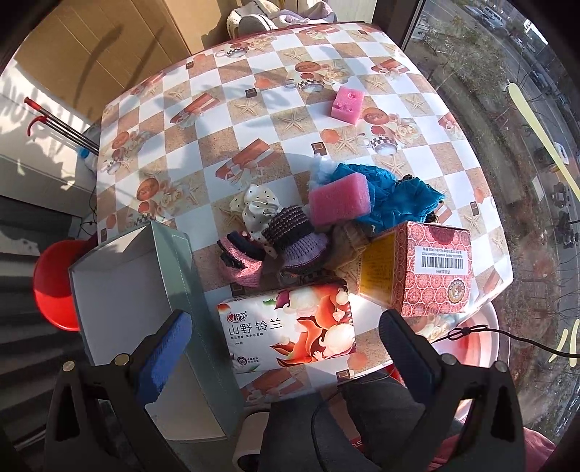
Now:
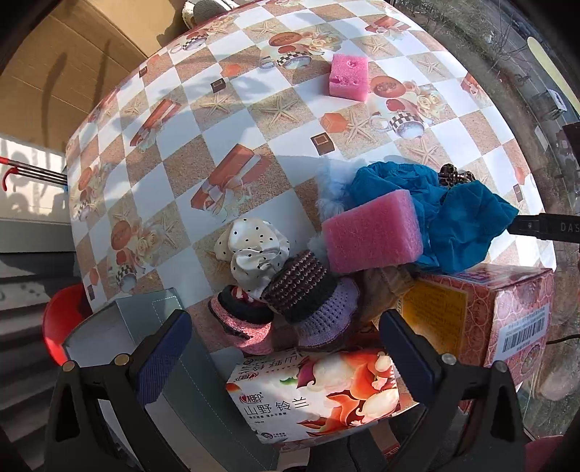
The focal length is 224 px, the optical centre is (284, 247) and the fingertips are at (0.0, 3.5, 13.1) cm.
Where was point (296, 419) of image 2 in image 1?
[269, 342]
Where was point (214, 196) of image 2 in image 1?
[235, 171]
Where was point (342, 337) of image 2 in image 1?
[313, 265]
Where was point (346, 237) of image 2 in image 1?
[322, 200]
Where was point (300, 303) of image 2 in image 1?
[288, 233]
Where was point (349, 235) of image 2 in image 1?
[324, 198]
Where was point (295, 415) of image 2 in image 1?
[269, 336]
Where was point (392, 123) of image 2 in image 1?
[372, 142]
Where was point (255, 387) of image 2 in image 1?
[242, 306]
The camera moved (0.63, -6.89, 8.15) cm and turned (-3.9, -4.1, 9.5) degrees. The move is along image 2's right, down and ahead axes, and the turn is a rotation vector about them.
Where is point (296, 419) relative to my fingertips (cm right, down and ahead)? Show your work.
Match in image 1: (269, 342)
Lens distortion: too large to triangulate
Depth: about 16.2 cm
Right of the camera: about 1.1 cm
Down from the camera: about 15.9 cm
Offset = (right, down, depth) - fingertips = (1.1, 15.9, 16.2) - (0.0, 3.5, 13.1) = (1.1, 12.4, 3.1) cm
Between the fingers? no
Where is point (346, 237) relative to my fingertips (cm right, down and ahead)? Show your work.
Match in image 1: (322, 200)
Lens distortion: small
With the camera's turn undone = (322, 200) rotated by (3.9, 4.1, -9.5) degrees = (330, 176)
Disparity in y = 176 - 237 = -61 px
Pixels from centre = 176 - 247 = -71 px
Depth = (focal length * move down - pixels from centre * move ahead) / disparity = (224 * (-6.89) - (-71) * 8.15) / (-61) = (-1543.36 - (-578.65)) / (-61) = -964.71 / (-61) = 15.8 cm
Right of the camera = (x - centre x) * depth / focal length = (346 - 284) * 15.8 / 224 = 4.4 cm
Down from the camera = (y - centre y) * depth / focal length = (237 - 247) * 15.8 / 224 = -0.7 cm
Offset = (right, down, depth) - fingertips = (4.4, -0.7, 15.8) - (0.0, 3.5, 13.1) = (4.4, -4.2, 2.7) cm
Between the fingers? no
